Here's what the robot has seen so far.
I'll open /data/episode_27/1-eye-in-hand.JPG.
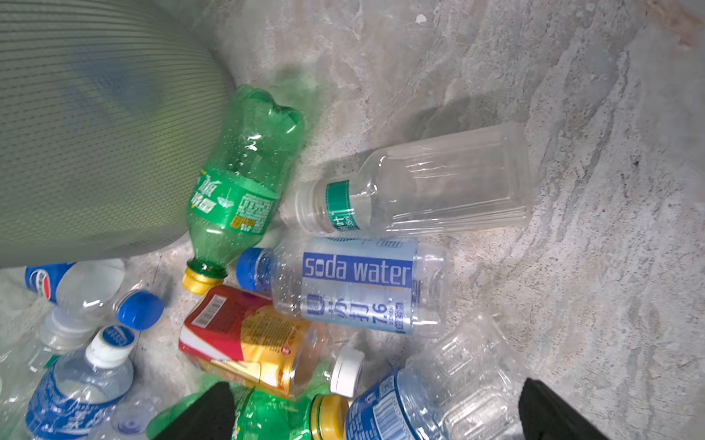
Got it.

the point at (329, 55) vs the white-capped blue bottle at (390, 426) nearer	white-capped blue bottle at (390, 426)
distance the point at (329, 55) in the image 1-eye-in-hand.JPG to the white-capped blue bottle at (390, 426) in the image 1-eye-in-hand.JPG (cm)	27
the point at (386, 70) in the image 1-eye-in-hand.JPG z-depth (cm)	26
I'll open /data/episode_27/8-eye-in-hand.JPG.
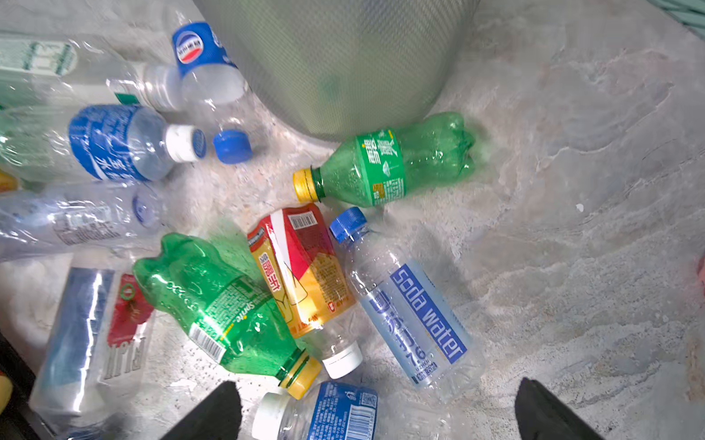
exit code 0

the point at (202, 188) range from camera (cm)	32
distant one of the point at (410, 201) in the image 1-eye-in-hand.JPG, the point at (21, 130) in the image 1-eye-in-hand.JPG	point at (410, 201) in the image 1-eye-in-hand.JPG
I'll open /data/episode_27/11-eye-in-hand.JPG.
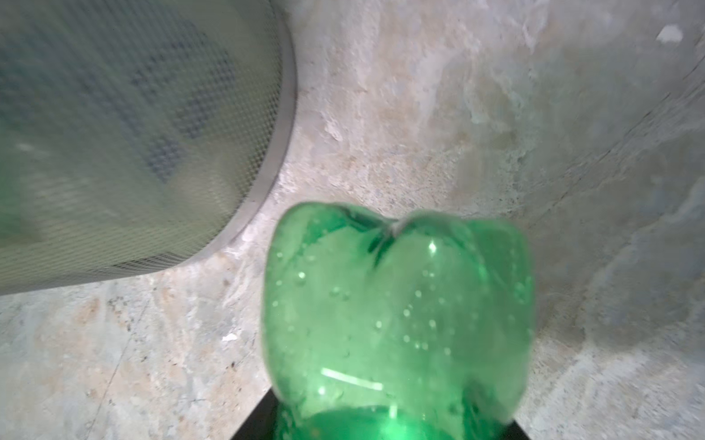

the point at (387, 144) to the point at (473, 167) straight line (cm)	5
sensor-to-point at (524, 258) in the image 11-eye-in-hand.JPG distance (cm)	14
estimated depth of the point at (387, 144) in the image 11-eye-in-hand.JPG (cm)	17
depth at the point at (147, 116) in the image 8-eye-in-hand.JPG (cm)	28
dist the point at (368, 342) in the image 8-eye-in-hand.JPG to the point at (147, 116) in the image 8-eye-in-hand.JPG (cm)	27
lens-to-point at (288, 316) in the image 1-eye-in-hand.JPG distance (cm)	22
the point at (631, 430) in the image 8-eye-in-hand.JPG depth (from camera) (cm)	24
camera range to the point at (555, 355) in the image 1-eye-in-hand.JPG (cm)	20
